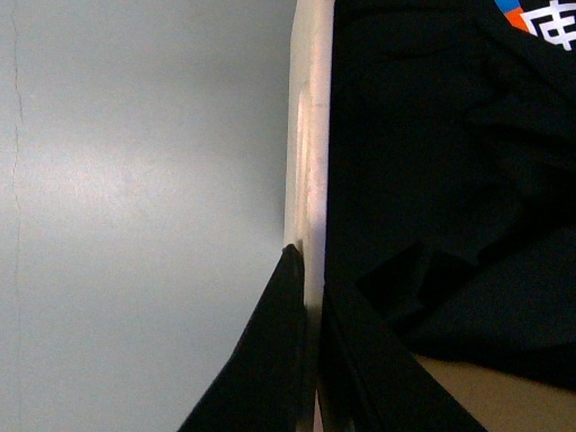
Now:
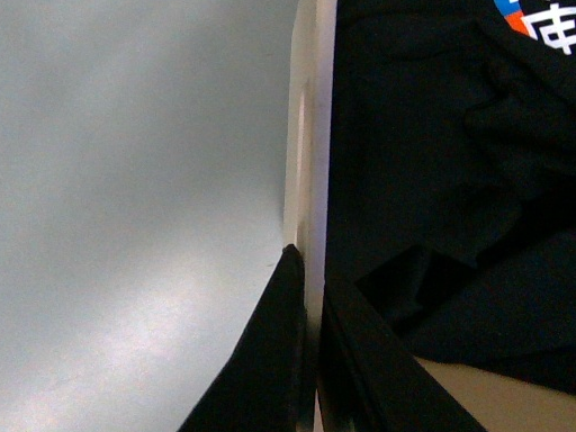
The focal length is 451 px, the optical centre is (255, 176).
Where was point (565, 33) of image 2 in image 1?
[565, 29]
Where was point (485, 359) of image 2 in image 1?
[483, 358]
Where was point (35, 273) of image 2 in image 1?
[32, 274]
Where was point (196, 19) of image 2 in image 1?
[192, 17]
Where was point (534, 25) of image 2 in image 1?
[534, 21]
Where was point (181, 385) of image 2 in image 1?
[180, 384]
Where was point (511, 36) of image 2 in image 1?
[511, 33]
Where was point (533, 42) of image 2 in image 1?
[533, 38]
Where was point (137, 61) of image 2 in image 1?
[133, 59]
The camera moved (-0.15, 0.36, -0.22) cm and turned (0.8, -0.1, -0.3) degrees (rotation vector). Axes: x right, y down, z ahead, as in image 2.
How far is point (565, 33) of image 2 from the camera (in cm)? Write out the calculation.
In image 1: (565, 29)
Lens distortion: small
Without the rotation = (565, 29) rotated by (-0.8, 0.1, 0.3) degrees = (566, 37)
Disparity in y = 37 − 33 = 4 px, too small to triangulate
Estimated depth ≈ 25.7 cm
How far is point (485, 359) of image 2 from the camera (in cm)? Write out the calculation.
In image 1: (483, 358)
Lens distortion: small
Without the rotation = (483, 358) rotated by (-0.8, 0.1, 0.3) degrees = (484, 367)
Disparity in y = 367 − 359 = 8 px, too small to triangulate
Estimated depth ≈ 26.0 cm
